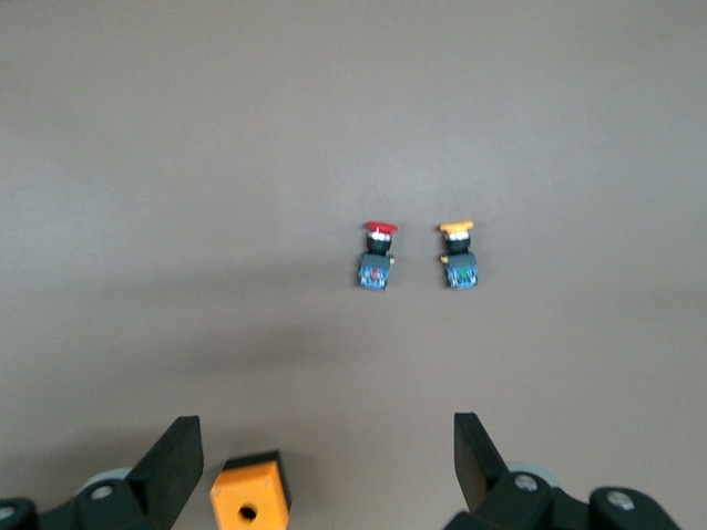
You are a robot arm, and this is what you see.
How far apart are the orange box at (249, 499) and point (625, 499) in real space, point to point?
[A] 35.9 in
[B] 10.4 in
[C] 19.3 in
C
Does the orange box at (249, 499) sit beyond the 10 in mark from the camera?
[A] No
[B] Yes
B
From this vantage point, how far off is point (119, 311)?
[A] 128.1 in
[B] 70.2 in
[C] 38.5 in
[D] 21.1 in
D
Is point (625, 499) or is point (565, 330) the farther one from the camera?
[A] point (625, 499)
[B] point (565, 330)
B
Tell me the distance from the camera to point (24, 163).
[A] 11.6 in
[B] 6.6 in
[C] 20.4 in
C
Point (442, 413) is how far from the camera?
[A] 75.6 in
[B] 21.5 in
[C] 40.3 in
B
In the actual world, point (621, 271) is how far from point (24, 163)?
[A] 59.8 in
[B] 29.3 in
B
